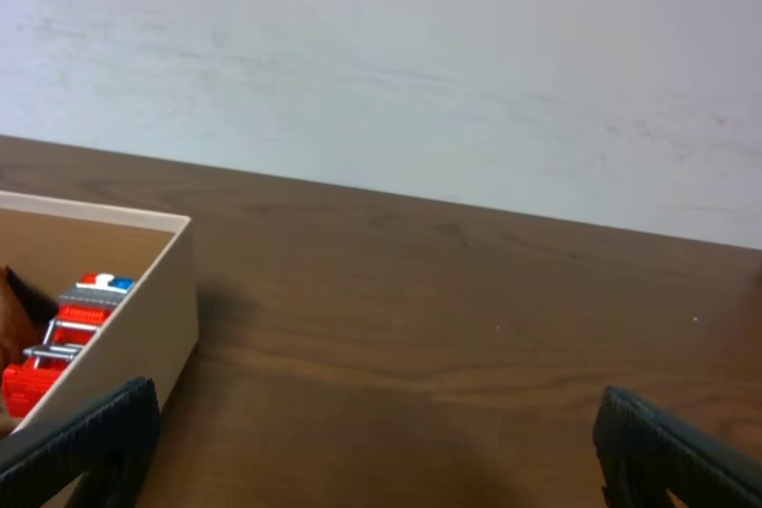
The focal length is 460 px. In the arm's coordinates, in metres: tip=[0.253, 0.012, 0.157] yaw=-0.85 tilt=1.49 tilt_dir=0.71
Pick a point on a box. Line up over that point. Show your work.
Box: at (58, 239)
Spot straight below the gripper: below the image
Error right in the image: about -0.193 m
Error up in the image: about 0.189 m
Image right, in the arm's axes = (cos(yaw), sin(yaw)) = (cos(-0.85), sin(-0.85)) = (0.660, -0.751)
Image up, in the arm's axes = (-sin(yaw), cos(yaw)) = (0.751, 0.660)
Move = error right * image right + error up * image up = -0.193 * (0.660, -0.751) + 0.189 * (0.751, 0.660) = (0.015, 0.270) m
Target = tip + move = (0.253, 0.012) + (0.015, 0.270) = (0.268, 0.282) m
Distance to move = sqrt(0.015^2 + 0.270^2) = 0.270 m
Lined up before moving (within 0.02 m)? 0.270 >= 0.02, so no
